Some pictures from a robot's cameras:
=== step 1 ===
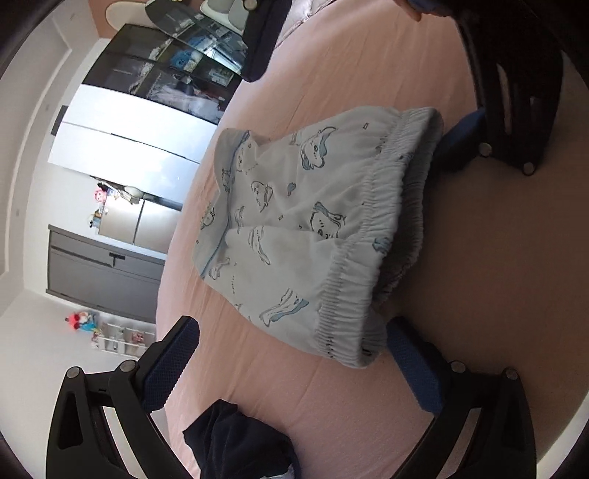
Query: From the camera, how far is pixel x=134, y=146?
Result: Around 1.34 m.
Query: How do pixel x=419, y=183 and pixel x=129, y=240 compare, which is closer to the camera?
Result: That's pixel x=419, y=183.
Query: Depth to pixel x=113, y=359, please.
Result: Roughly 1.56 m from the viewpoint.
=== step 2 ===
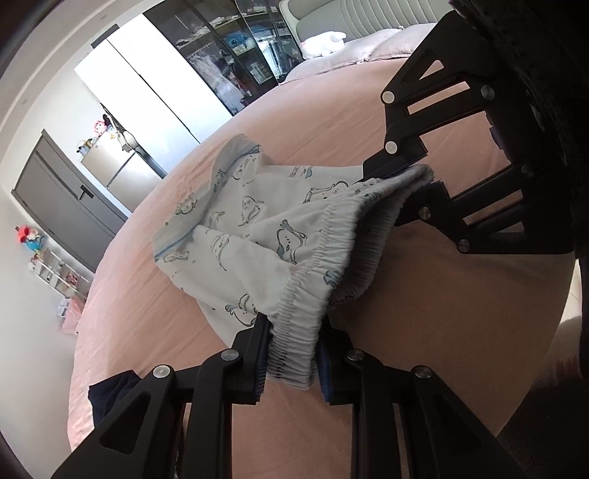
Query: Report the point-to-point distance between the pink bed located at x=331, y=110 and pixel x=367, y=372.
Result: roughly 0.42 m
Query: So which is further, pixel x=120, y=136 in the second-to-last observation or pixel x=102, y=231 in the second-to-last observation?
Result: The more distant is pixel x=102, y=231 in the second-to-last observation.
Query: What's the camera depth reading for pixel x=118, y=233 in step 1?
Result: 1.56 m or so.
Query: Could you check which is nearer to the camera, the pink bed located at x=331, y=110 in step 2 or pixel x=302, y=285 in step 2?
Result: Pixel x=302, y=285 in step 2.
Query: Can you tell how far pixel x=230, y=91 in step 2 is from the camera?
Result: Close to 1.51 m.
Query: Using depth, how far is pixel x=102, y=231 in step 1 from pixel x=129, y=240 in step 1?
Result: About 0.28 m apart.
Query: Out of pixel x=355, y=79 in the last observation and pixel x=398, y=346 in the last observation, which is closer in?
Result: Pixel x=398, y=346 in the last observation sits closer.
